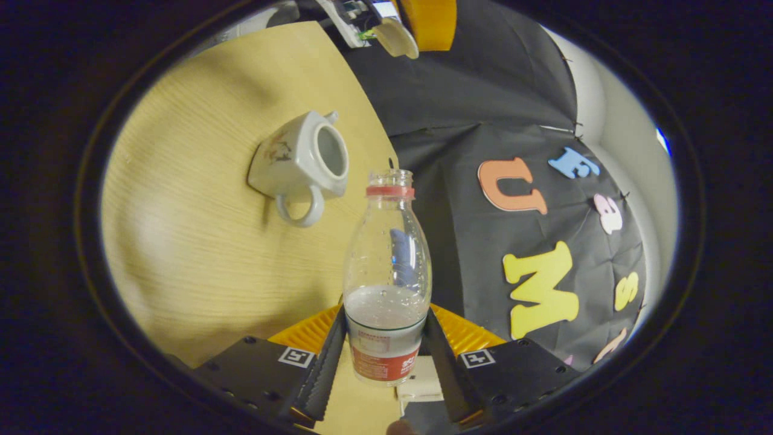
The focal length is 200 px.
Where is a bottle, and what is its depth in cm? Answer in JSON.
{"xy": [388, 267], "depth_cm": 9.8}
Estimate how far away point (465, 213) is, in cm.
69.4
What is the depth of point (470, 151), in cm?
76.6
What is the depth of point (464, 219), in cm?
68.7
